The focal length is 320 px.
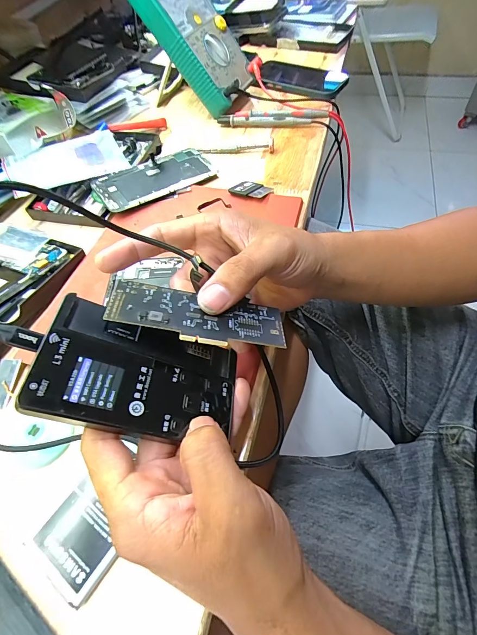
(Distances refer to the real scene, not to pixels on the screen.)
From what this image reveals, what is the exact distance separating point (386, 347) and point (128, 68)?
622mm

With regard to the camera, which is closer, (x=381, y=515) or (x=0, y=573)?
(x=0, y=573)

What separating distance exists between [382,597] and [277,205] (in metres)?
0.392

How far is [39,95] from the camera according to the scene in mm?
467

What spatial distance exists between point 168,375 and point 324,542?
27.8cm

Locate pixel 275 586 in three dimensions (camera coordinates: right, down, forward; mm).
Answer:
(15, 110, 132)

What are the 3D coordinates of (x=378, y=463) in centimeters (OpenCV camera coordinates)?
(16.8, 17.6, 38.6)

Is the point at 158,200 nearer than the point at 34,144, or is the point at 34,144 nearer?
the point at 158,200

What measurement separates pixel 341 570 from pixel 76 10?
3.746 feet

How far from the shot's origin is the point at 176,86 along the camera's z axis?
0.515 metres

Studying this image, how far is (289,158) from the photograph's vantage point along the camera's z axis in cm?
40.1

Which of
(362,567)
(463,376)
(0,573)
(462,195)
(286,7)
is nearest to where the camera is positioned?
(0,573)

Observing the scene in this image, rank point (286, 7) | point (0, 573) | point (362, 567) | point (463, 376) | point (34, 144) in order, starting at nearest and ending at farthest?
point (0, 573) < point (362, 567) < point (463, 376) < point (34, 144) < point (286, 7)

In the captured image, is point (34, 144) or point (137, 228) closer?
point (137, 228)

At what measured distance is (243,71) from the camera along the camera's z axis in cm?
46.9

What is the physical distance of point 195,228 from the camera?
217 millimetres

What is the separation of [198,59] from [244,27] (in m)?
0.292

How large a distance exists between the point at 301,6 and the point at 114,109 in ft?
1.690

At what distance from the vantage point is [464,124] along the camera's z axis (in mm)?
1703

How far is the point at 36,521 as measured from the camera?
0.643 feet

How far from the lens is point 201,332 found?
0.175 meters

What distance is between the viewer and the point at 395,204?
1.621 metres

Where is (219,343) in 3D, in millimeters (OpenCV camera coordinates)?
(-10, 14, 173)
